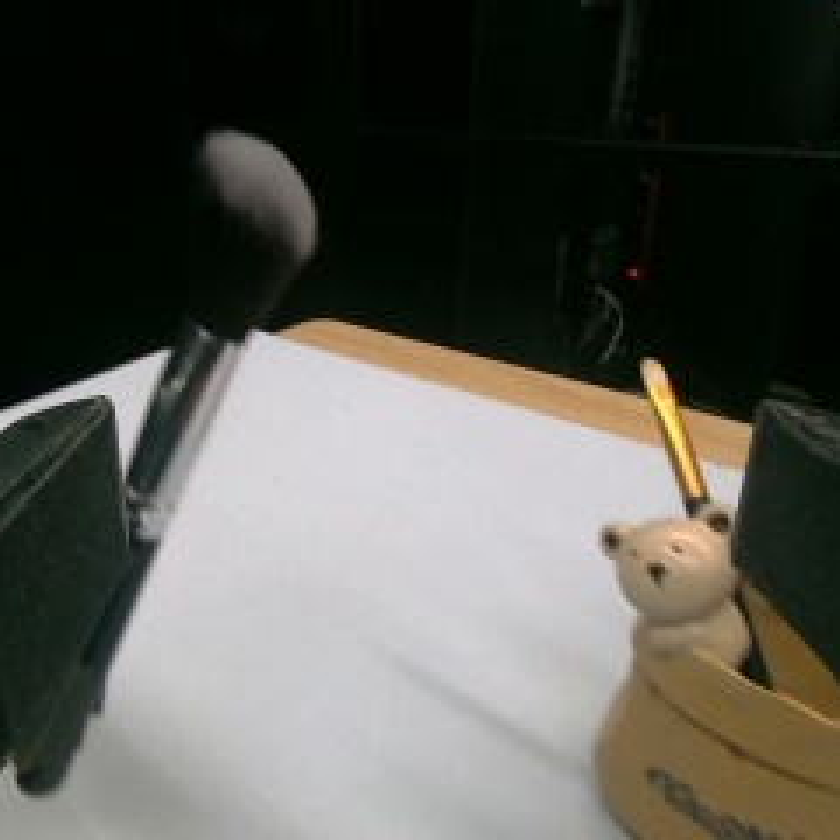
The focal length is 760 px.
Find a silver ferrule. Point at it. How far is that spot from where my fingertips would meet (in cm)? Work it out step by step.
Where the fingertips would meet: pixel (429, 464), depth ≈ 11.2 cm
Silver ferrule: pixel (204, 358), depth ≈ 14.8 cm
Forward = object depth - fingertip depth = 14.8 - 11.2 = 3.6 cm
Right of the fingertips ≈ -4.1 cm
Down from the fingertips ≈ -1.8 cm
Total distance = sqrt(forward^2 + right^2 + down^2) = sqrt(3.6^2 + (-4.1)^2 + (-1.8)^2) = 5.7 cm
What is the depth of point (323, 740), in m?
0.259
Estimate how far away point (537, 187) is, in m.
1.503
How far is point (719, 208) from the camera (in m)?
1.517
